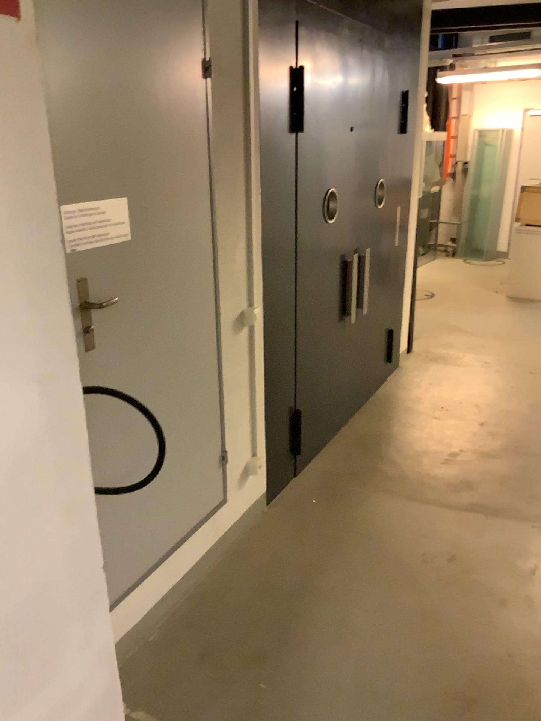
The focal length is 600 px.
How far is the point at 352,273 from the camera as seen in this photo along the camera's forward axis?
394 centimetres

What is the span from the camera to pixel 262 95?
2.63 m

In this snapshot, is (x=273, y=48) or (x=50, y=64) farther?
(x=273, y=48)

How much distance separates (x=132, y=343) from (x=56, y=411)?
956 millimetres

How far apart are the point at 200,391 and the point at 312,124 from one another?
1552mm

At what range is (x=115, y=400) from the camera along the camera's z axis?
203 centimetres

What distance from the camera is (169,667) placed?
2.28 meters

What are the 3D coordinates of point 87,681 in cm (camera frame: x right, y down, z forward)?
(-40, 72, 132)

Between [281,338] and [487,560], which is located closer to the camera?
[487,560]

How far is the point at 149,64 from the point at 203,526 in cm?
190

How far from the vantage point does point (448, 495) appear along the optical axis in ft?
11.1

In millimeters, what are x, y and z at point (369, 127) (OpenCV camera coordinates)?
(645, -1460, 3898)

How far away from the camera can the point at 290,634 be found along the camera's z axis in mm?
2432

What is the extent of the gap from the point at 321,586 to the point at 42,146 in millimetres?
2264

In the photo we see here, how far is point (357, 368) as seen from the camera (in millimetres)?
4383

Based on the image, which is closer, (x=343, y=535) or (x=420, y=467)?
(x=343, y=535)

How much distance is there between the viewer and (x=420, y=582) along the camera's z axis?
8.89ft

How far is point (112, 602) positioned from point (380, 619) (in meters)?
1.09

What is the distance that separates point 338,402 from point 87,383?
2408 mm

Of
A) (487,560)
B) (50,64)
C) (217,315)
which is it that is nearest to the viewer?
(50,64)

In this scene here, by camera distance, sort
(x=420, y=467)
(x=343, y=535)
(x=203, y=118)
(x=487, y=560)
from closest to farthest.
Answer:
(x=203, y=118), (x=487, y=560), (x=343, y=535), (x=420, y=467)

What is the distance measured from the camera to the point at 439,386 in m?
4.91

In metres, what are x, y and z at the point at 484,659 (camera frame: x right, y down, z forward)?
(0.82, 1.17, 2.31)
